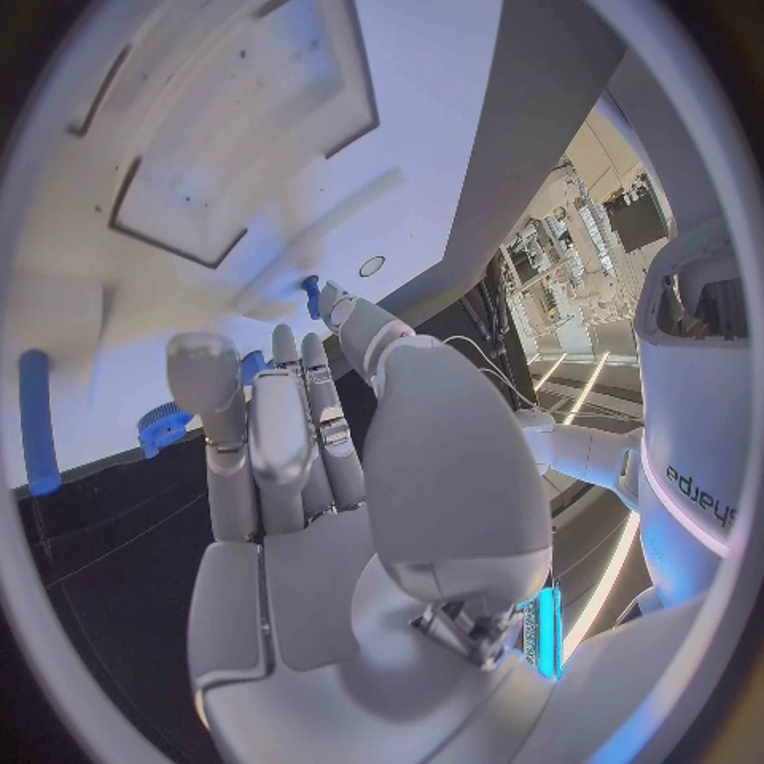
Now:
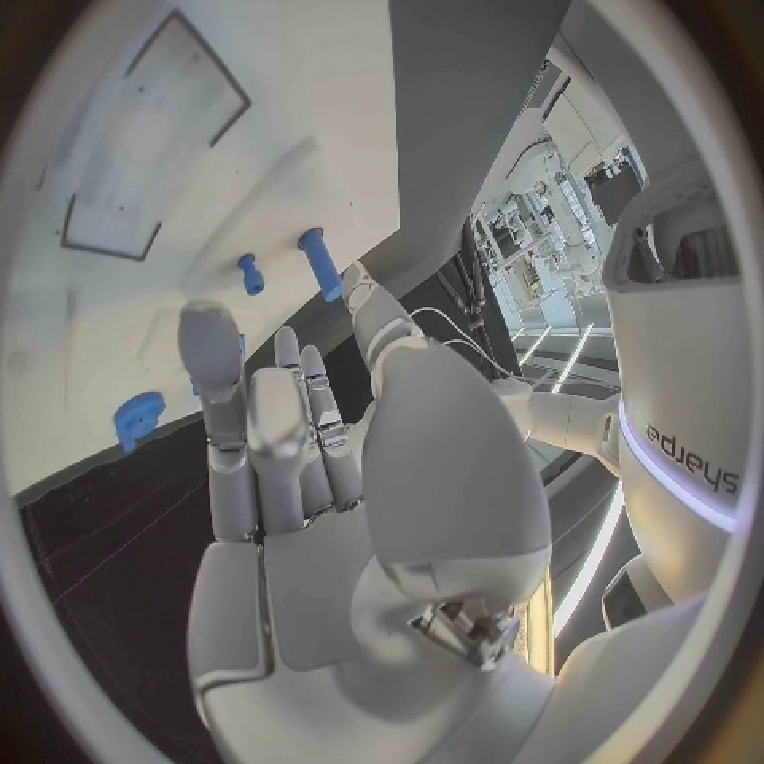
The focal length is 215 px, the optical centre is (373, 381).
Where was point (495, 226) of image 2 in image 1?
[513, 250]
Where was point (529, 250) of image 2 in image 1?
[546, 275]
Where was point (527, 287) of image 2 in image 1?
[544, 312]
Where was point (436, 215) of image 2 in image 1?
[475, 247]
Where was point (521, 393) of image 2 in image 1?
[544, 425]
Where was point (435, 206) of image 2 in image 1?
[477, 239]
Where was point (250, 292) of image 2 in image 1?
[314, 316]
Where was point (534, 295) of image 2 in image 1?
[550, 320]
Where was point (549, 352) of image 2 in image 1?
[564, 379]
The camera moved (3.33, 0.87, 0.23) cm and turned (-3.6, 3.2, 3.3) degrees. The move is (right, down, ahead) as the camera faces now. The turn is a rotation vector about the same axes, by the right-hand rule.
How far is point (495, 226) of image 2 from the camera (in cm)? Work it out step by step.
In image 1: (513, 250)
Lens distortion: too large to triangulate
Estimated depth: about 263.2 cm
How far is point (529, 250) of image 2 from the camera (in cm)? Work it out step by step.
In image 1: (546, 275)
Lens distortion: too large to triangulate
Estimated depth: about 237.9 cm
